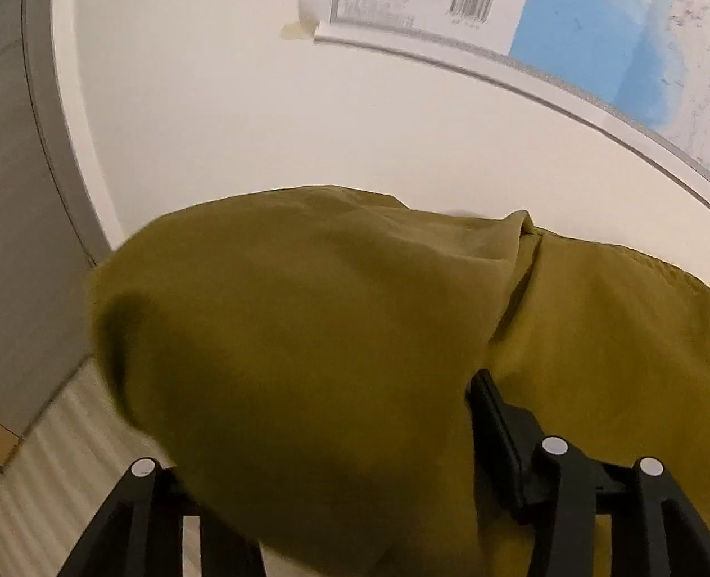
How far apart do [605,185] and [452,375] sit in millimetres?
198

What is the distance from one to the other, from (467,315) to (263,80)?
12.54 inches

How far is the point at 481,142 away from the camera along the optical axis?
22.0 centimetres

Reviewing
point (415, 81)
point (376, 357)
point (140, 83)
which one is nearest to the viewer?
point (376, 357)

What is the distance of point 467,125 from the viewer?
0.716ft

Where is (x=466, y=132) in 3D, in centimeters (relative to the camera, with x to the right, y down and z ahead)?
(7.8, -11.4, 22.3)

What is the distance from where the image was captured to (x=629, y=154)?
0.519ft

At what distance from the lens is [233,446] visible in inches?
2.54

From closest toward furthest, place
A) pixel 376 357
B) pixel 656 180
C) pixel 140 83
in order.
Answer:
pixel 376 357, pixel 656 180, pixel 140 83

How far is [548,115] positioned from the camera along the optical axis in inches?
7.09

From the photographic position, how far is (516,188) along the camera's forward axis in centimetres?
22.5

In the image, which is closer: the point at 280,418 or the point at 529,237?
the point at 280,418

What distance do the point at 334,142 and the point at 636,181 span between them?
248 millimetres

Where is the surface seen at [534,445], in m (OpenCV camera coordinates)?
(0.042, 0.038, 0.068)

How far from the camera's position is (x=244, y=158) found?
0.376 metres

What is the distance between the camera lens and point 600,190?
0.185 m

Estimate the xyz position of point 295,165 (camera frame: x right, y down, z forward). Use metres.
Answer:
(-0.062, -0.126, 0.337)

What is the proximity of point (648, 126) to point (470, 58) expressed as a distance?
12.7 cm

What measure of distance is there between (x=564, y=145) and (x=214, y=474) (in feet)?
0.816

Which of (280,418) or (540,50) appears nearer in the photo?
(280,418)

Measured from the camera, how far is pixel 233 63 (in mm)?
298

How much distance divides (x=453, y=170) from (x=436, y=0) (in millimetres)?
133

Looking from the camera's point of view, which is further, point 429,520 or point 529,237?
point 529,237
